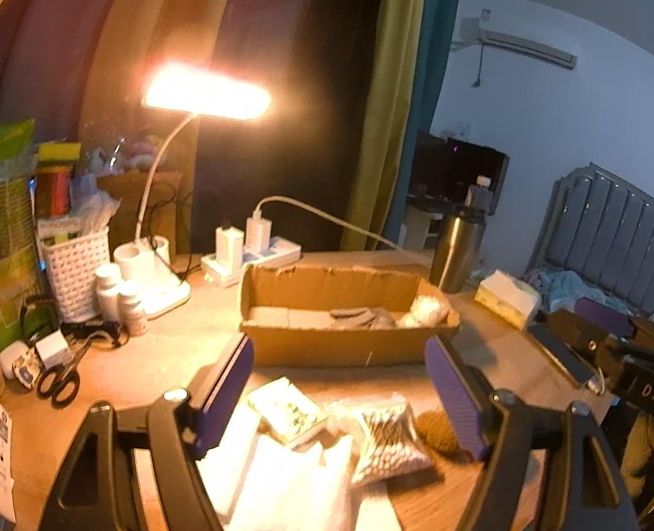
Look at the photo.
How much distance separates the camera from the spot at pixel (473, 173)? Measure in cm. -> It's about 164.6 centimetres away.
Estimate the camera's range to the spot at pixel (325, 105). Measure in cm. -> It's 94.4 centimetres away.
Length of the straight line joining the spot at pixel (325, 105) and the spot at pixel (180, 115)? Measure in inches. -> Close to 25.7 inches.
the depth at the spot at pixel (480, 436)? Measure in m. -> The depth is 0.061 metres.
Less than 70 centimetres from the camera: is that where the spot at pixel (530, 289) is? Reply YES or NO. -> YES
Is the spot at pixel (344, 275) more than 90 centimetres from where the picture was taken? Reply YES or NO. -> NO
